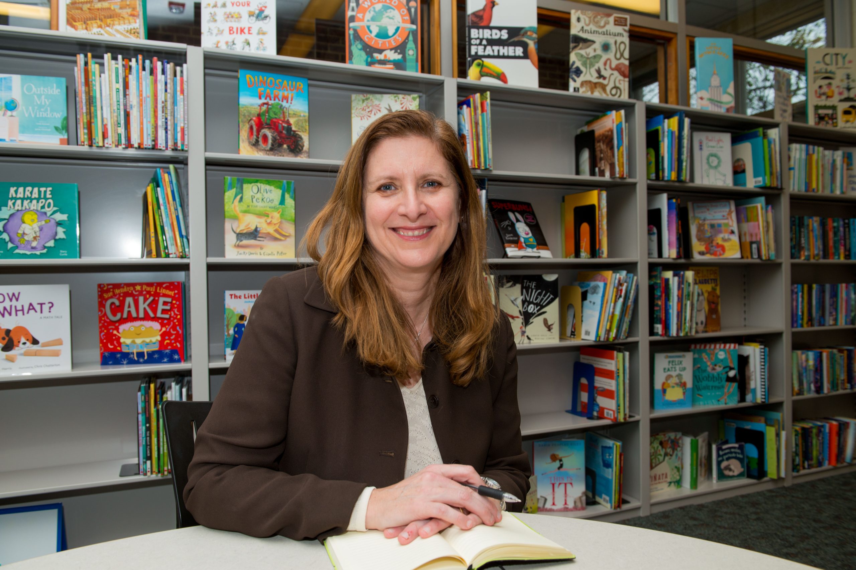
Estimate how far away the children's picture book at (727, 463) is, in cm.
306.6
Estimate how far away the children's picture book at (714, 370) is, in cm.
301.6
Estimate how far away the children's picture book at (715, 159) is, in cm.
304.5
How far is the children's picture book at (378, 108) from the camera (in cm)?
238.1
